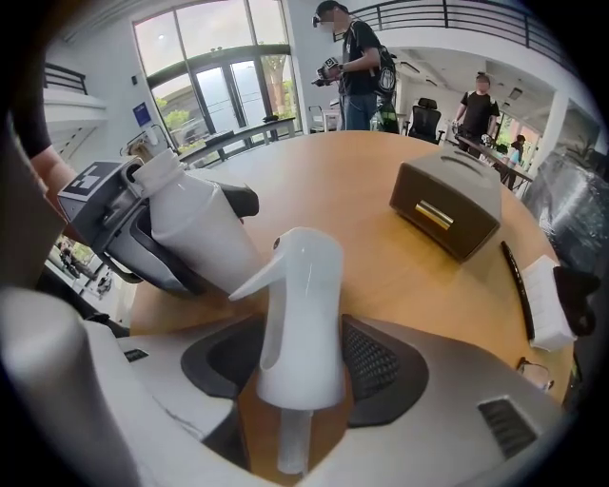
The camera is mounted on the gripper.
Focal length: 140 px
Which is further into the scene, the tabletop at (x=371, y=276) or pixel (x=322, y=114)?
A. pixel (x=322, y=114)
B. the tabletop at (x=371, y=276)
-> A.
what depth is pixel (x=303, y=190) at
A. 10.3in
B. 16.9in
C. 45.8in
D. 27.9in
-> A.
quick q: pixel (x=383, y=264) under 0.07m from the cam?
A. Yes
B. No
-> B.
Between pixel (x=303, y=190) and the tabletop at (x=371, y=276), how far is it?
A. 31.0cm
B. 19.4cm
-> B.
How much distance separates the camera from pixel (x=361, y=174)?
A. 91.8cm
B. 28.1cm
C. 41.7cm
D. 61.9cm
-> B.
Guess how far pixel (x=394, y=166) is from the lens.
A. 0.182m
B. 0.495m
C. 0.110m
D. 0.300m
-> D.
